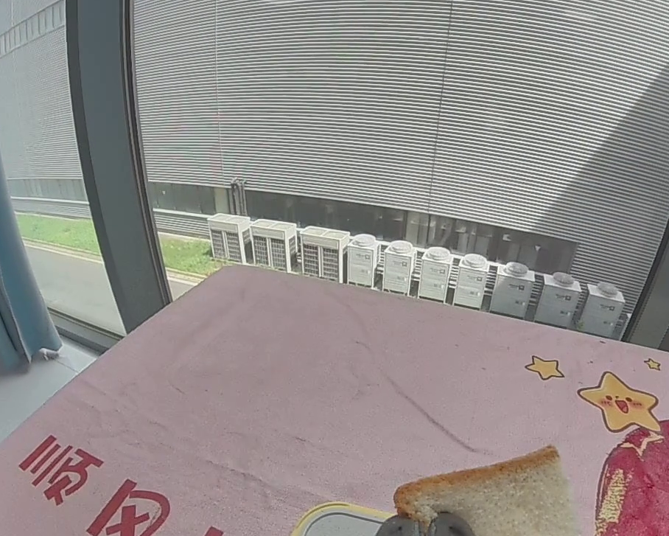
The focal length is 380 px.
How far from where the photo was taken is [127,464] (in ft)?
0.790

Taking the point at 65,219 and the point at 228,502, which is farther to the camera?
the point at 65,219

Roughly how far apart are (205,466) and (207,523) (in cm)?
4.4

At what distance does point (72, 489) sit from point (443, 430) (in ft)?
0.892

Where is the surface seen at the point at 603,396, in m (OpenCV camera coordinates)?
(0.242, 0.112, 0.280)

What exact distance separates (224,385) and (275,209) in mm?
691

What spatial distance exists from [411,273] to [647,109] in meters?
0.574

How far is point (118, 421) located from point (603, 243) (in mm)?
823

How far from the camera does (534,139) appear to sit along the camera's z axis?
634mm

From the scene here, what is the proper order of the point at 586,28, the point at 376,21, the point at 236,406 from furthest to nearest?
the point at 376,21, the point at 586,28, the point at 236,406

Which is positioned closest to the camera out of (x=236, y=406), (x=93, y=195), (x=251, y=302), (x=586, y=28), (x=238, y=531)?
(x=238, y=531)

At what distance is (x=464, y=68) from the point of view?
0.641 meters

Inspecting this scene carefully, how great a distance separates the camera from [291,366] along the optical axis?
33.5cm

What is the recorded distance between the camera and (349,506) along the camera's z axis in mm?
205

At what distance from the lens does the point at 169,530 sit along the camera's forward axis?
196 mm

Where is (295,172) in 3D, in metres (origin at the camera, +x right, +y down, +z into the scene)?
(-0.091, -0.218, 0.888)

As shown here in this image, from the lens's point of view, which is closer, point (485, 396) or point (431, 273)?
point (485, 396)

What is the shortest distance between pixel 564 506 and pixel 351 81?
80.0 cm

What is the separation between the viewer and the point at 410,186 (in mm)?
781

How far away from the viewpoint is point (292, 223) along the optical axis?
95.4 cm

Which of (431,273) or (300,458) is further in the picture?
(431,273)

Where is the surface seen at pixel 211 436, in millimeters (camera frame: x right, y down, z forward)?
(-94, 120, 264)

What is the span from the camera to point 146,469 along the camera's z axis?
0.237 metres
